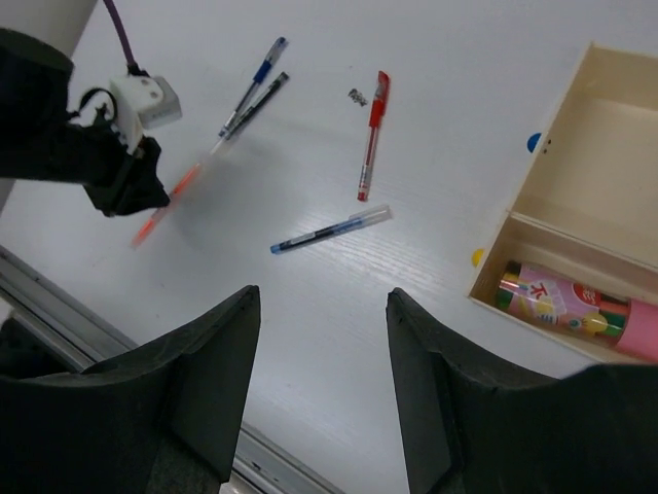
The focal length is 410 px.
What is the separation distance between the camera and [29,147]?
341 mm

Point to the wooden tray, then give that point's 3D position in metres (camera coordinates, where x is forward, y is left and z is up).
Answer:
(560, 233), at (0.297, -0.165, 0.008)

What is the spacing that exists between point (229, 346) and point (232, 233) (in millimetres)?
396

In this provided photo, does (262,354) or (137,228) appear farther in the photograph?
(137,228)

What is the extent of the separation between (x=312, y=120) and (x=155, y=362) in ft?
1.425

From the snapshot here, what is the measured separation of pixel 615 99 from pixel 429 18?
8.32 inches

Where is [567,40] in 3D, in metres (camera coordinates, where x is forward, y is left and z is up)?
(0.389, -0.223, 0.198)

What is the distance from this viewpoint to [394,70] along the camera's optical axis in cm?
45.1

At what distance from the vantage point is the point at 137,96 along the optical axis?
0.371m

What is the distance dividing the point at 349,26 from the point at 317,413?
444 millimetres

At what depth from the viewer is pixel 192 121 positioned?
1.805ft

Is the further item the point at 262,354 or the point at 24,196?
the point at 24,196

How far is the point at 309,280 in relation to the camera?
0.443m

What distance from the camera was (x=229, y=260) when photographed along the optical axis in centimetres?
48.7

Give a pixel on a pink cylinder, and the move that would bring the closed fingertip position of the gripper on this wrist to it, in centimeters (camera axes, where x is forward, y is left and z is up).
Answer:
(577, 309), offset (15.7, -18.9, -3.1)

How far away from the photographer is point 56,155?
0.365m

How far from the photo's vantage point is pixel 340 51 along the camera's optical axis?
482mm

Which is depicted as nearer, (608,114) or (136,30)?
(608,114)

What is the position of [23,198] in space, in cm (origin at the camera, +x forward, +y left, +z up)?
(66.3, 52.4, 7.6)

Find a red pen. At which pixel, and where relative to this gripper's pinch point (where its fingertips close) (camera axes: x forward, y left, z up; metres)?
[371, 134], offset (0.295, -0.043, 0.140)

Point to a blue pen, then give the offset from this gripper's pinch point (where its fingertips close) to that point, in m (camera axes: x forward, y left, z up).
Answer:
(329, 228), offset (0.291, 0.004, 0.035)
